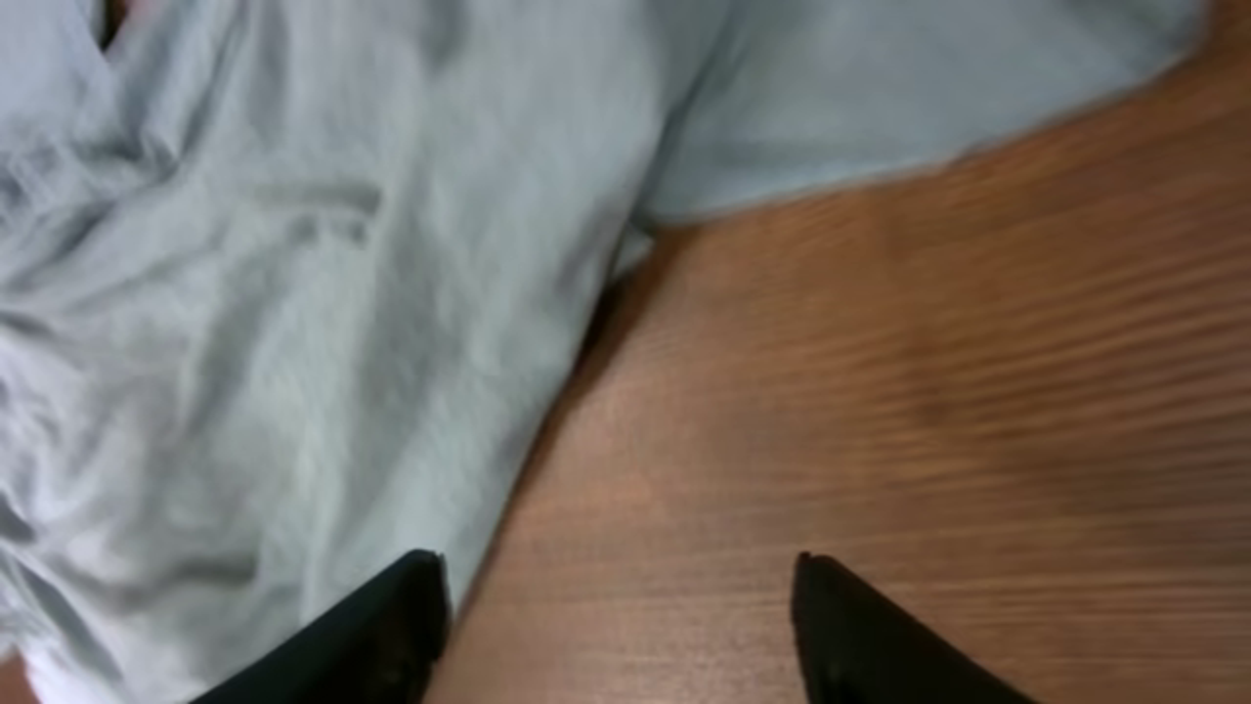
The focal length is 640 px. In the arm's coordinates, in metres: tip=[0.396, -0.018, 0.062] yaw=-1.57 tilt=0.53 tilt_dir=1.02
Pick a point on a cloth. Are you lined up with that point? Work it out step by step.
Cloth: at (327, 184)
Spot straight below the gripper: (749, 450)
Error right in the picture ≈ -0.147 m
Error up in the picture ≈ 0.070 m
Picture right, in the arm's axes = (cos(yaw), sin(yaw)) = (cos(-1.57), sin(-1.57)) = (0.001, -1.000)
Picture up, in the arm's axes = (-sin(yaw), cos(yaw)) = (1.000, 0.001)
Move = error right × picture right + error up × picture up = -0.147 × (0.001, -1.000) + 0.070 × (1.000, 0.001) = (0.070, 0.147) m
Target = tip + move = (0.396, -0.018) + (0.070, 0.147) = (0.466, 0.129) m
Distance to move = √(0.070² + 0.147²) = 0.163 m
Lined up (within 0.02 m)? 0.163 ≥ 0.02, so no
